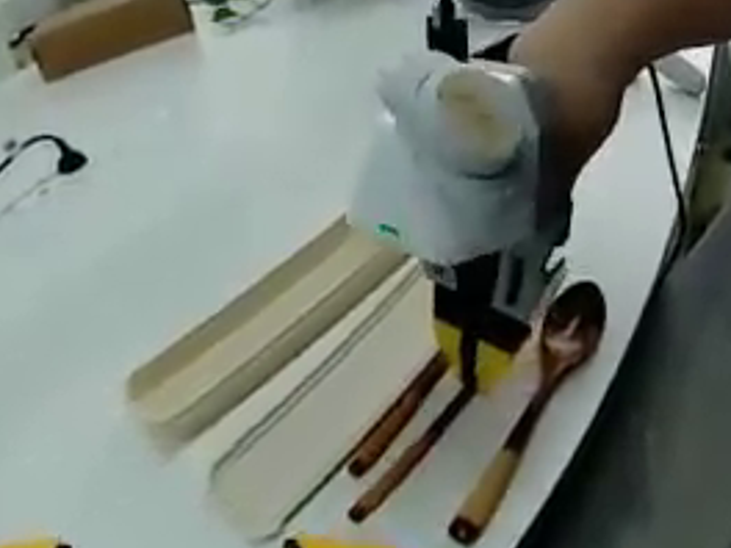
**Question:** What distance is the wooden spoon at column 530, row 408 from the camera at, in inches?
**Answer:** About 12.4 in from the camera.

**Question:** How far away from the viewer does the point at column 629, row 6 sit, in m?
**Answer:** Its depth is about 0.214 m.

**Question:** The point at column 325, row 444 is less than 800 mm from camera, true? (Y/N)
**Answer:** Y

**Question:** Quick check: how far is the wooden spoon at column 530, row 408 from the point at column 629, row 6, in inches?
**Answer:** Looks like 8.3 in.

